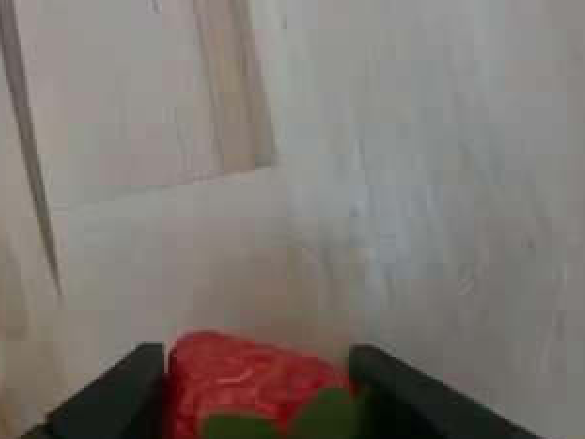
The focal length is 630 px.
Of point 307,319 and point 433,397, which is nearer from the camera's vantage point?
point 433,397

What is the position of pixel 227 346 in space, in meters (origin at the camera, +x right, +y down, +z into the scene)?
(-0.010, 0.019, 0.096)

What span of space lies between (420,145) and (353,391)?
1.86 inches

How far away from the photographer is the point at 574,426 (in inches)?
4.48

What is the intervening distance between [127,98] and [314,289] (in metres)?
0.050

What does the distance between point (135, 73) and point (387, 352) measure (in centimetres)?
6.9

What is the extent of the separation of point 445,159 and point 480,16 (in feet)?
0.088

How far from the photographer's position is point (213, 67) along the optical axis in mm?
120

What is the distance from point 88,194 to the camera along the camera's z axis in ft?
0.379

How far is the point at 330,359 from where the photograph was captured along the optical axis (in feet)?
0.373

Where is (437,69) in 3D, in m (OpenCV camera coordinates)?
(0.025, -0.027, 0.121)

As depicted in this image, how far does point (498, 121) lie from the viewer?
119 mm

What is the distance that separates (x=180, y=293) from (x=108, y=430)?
0.046m

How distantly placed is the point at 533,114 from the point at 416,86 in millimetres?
21

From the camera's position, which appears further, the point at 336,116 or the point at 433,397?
the point at 336,116

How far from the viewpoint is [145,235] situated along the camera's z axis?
0.377ft

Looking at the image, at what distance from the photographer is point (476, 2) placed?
0.123 metres

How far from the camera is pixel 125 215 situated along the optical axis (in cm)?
11.5

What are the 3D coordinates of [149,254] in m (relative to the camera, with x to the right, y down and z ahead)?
(-0.027, 0.006, 0.114)

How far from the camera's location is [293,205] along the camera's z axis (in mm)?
117
